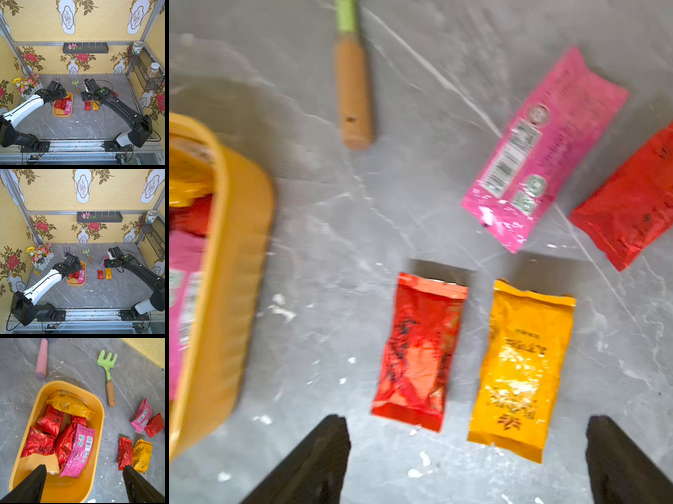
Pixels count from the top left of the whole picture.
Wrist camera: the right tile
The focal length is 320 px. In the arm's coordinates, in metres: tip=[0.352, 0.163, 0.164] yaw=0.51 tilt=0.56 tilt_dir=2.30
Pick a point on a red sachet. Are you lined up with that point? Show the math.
Red sachet: at (420, 353)
Where the gripper would land: (485, 346)
Gap right in the image ≈ -0.046 m
Gap up in the image ≈ -0.007 m
Image right, in the arm's axes = (cos(yaw), sin(yaw)) = (cos(0.51), sin(0.51)) = (0.873, 0.488)
Image up, in the arm's axes = (-sin(yaw), cos(yaw)) = (-0.488, 0.873)
Move = gap right * image right + gap up * image up = -0.046 * (0.873, 0.488) + (-0.007) * (-0.488, 0.873) = (-0.037, -0.029) m
Goal = tip + move = (0.352, 0.163) + (-0.037, -0.029) = (0.315, 0.134) m
Distance to move = sqrt((-0.037)^2 + (-0.029)^2) = 0.047 m
Lined up (within 0.02 m)? 0.047 >= 0.02, so no
